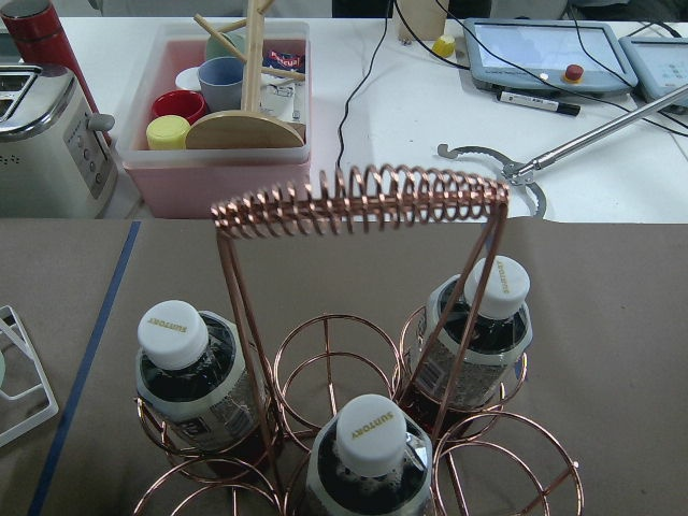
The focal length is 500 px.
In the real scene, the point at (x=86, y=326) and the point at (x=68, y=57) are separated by 41.3 cm, point to point.
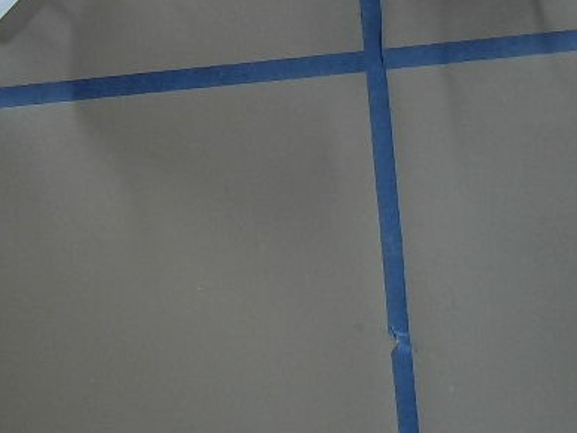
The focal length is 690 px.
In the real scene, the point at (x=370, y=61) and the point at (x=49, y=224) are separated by 17.3 cm, point to point.
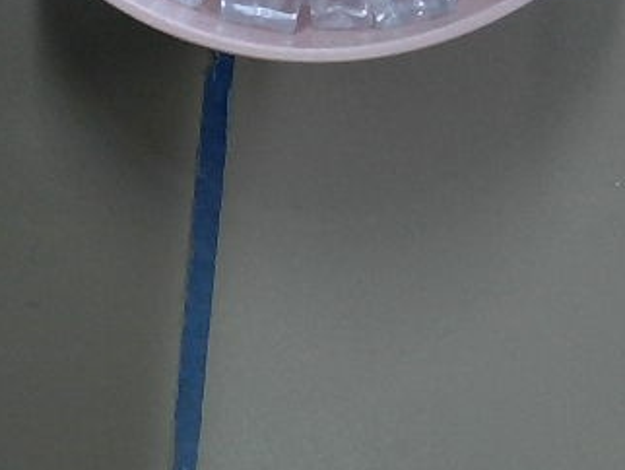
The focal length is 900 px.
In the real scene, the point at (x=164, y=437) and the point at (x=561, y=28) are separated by 21.4 cm, point to point.
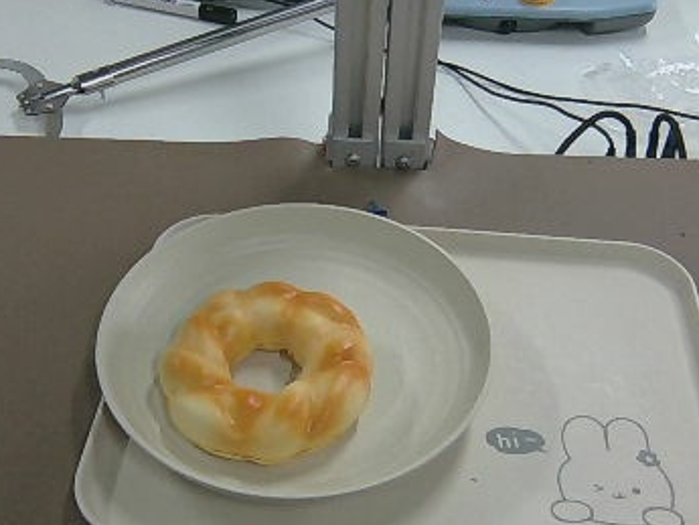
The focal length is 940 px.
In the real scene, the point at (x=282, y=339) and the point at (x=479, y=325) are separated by 10.2 cm, point to point.
